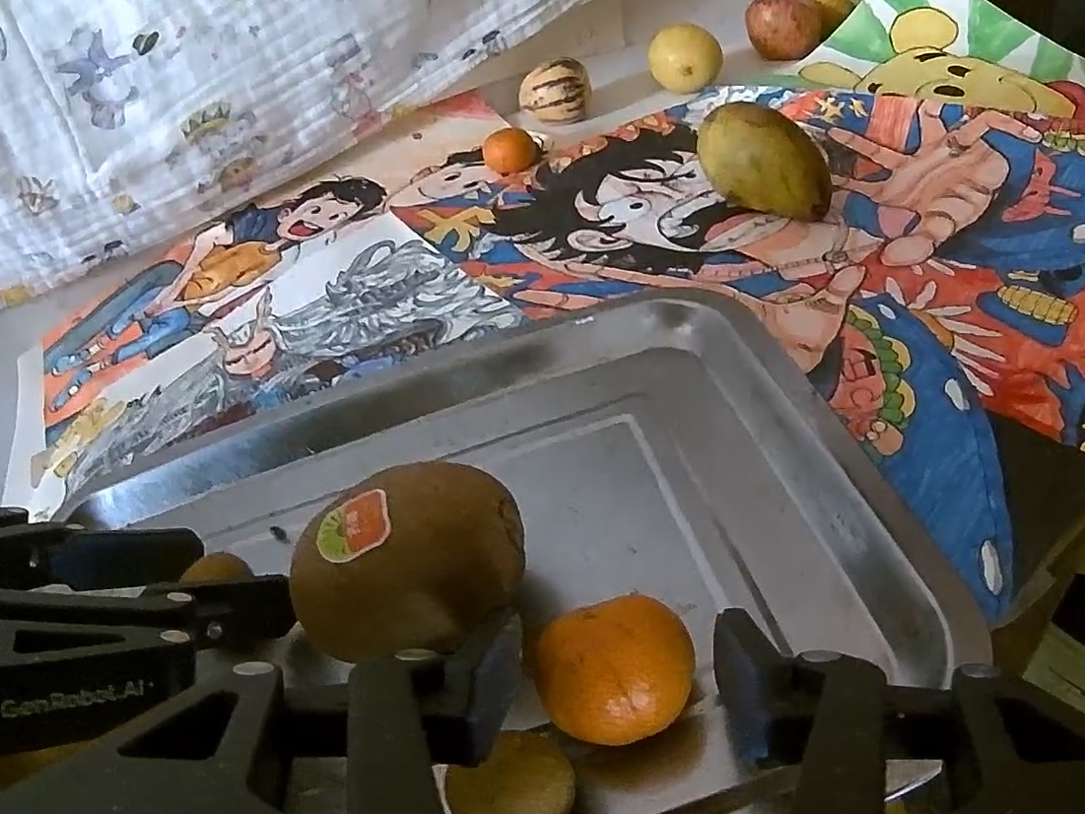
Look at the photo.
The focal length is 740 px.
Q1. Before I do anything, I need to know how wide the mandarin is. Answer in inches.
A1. 1.4 in

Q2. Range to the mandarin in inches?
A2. About 6.0 in from the camera.

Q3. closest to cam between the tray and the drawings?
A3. the tray

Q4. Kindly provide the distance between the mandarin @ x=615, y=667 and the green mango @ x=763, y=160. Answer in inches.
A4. The distance is about 10.3 in.

